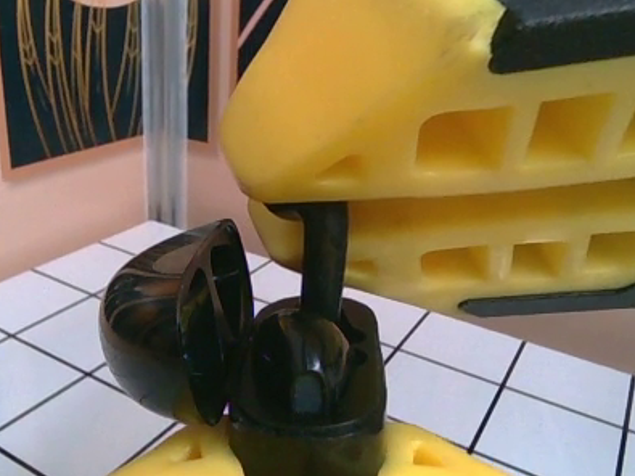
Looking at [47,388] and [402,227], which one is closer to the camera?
[402,227]

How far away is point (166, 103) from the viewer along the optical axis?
0.825m

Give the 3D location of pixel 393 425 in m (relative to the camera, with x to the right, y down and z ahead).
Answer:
(0.010, 0.026, 0.088)

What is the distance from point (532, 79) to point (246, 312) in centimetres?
5.5

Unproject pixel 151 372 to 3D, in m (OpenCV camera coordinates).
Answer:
(-0.020, 0.016, 0.077)

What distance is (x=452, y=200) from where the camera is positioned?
9.6 centimetres

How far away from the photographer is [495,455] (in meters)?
0.487

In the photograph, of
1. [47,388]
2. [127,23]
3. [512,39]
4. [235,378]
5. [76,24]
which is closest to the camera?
[512,39]

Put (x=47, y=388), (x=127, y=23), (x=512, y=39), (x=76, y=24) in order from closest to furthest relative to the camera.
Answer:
(x=512, y=39) < (x=47, y=388) < (x=76, y=24) < (x=127, y=23)

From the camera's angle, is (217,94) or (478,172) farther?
(217,94)

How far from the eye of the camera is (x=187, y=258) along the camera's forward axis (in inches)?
3.44

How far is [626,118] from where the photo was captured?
0.073m

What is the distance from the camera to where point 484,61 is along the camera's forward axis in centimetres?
6.6

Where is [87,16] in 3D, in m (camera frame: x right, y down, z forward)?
(-0.260, -0.250, 0.704)

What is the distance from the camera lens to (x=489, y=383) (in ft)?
1.880

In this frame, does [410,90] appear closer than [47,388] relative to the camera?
Yes

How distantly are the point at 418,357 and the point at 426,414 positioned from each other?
0.085 m

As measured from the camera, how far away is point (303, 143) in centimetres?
7.9

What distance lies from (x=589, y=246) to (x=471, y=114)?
3.5 centimetres

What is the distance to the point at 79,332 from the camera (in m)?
0.586

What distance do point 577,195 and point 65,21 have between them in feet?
2.303

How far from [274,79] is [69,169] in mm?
712

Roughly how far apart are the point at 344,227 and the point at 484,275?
0.026 meters
